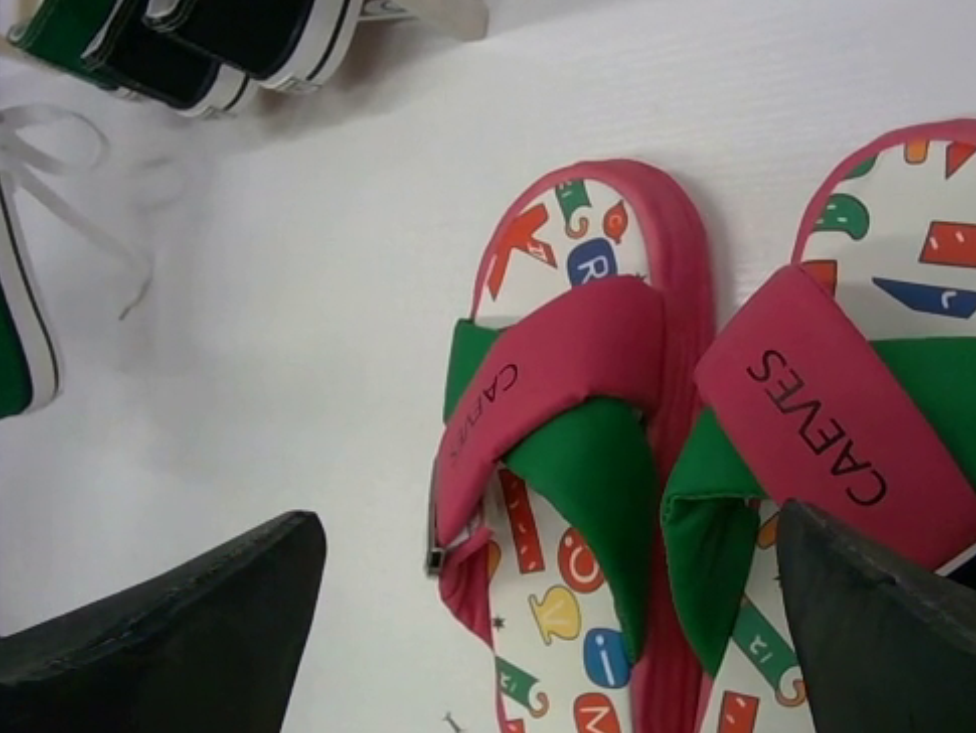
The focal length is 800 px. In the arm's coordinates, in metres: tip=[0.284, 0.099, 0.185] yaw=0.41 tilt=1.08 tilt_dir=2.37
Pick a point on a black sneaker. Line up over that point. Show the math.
Black sneaker: pixel (264, 11)
Going straight down, the gripper lands at: (713, 510)
Gap right in the picture: about -0.200 m
Gap up in the picture: about 0.209 m
Picture right, in the arm's axes = (cos(yaw), sin(yaw)) = (cos(0.41), sin(0.41)) = (0.917, 0.399)
Picture up, in the arm's axes = (-sin(yaw), cos(yaw)) = (-0.399, 0.917)
Move = gap right * picture right + gap up * picture up = -0.200 * (0.917, 0.399) + 0.209 * (-0.399, 0.917) = (-0.267, 0.112) m
New position = tip + move = (0.284, 0.099) + (-0.267, 0.112) = (0.017, 0.211) m
Distance to move = sqrt((-0.267)^2 + 0.112^2) = 0.290 m
Lined up before moving (within 0.02 m)? 0.290 >= 0.02, so no
